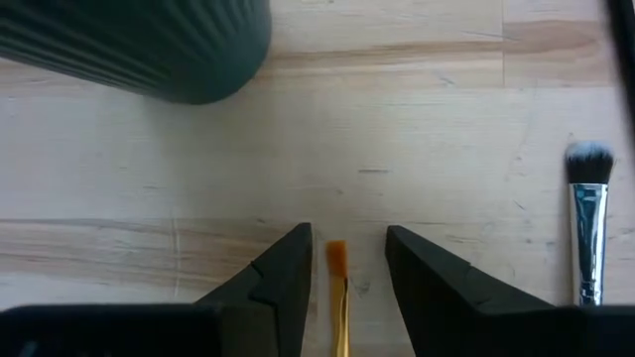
Would you be wrong to say the pale grey-white tuft at (x=589, y=153) is in neither the centre nor the left of the picture?
No
In a left-right flipped copy of this picture, which side would the pale grey-white tuft at (x=589, y=153) be on relative to the orange-tipped brush at (x=338, y=288), right or left?
Left
Towing the pale grey-white tuft at (x=589, y=153) and the dark green cup at (x=139, y=45) away from the lens together, is the dark green cup at (x=139, y=45) the trailing one?
Yes
If the camera may only move in a straight line, which of the dark green cup at (x=139, y=45) or the pale grey-white tuft at (x=589, y=153) is the shorter trip to bump?
The dark green cup
If the orange-tipped brush at (x=338, y=288) had been mistakenly moved to exactly where the dark green cup at (x=139, y=45) is, which way would it need to go back in the image, right or left?
Right
Is the claim 'the dark green cup at (x=139, y=45) is not on the right side of the photo' correct?
Yes
